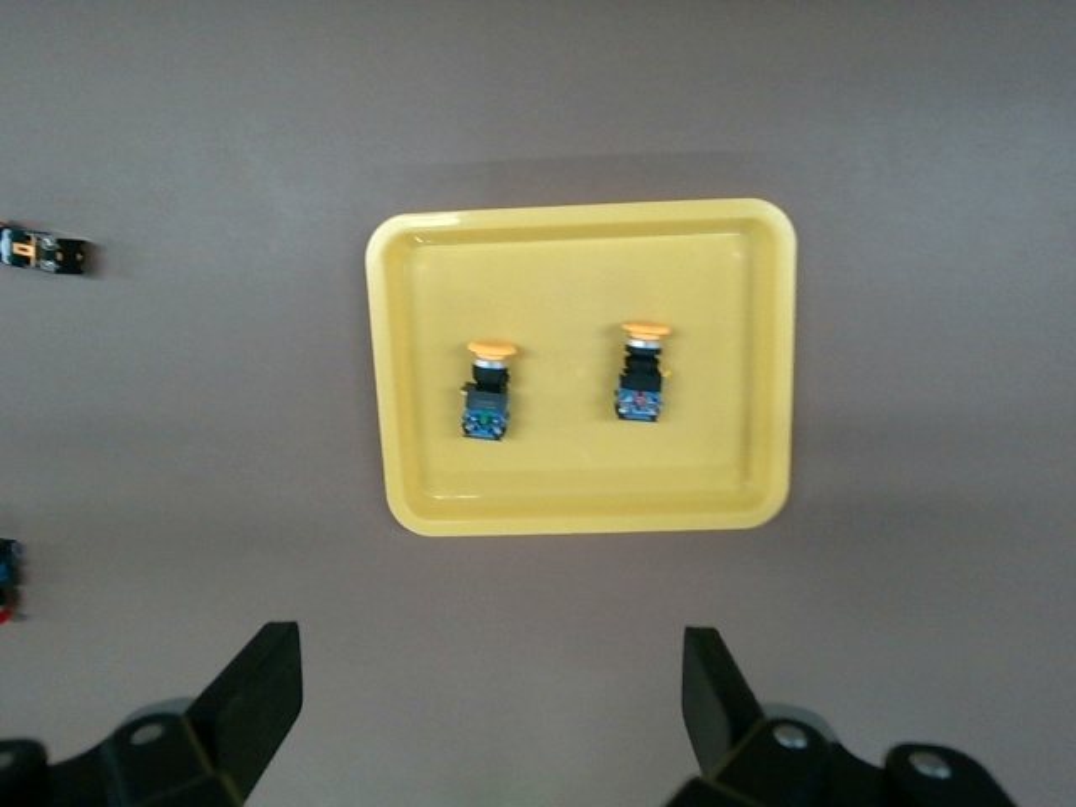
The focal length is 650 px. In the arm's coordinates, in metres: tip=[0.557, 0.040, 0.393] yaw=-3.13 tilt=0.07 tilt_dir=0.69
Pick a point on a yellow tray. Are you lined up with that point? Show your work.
Yellow tray: pixel (574, 479)
Where the gripper would land: (550, 401)
Error right in the picture ~ 0.019 m
Error up in the picture ~ -0.069 m
Picture right, in the arm's axes = (cos(yaw), sin(yaw)) = (cos(-3.13), sin(-3.13)) = (-1.000, -0.012)
Picture up, in the arm's axes = (-sin(yaw), cos(yaw)) = (0.012, -1.000)
Move = error right * picture right + error up * picture up = 0.019 * (-1.000, -0.012) + (-0.069) * (0.012, -1.000) = (-0.020, 0.069) m
Goal = tip + move = (0.557, 0.040) + (-0.020, 0.069) = (0.537, 0.109) m
Length of the move = sqrt((-0.020)**2 + 0.069**2) = 0.072 m
Lined up (within 0.02 m)? 0.072 >= 0.02, so no
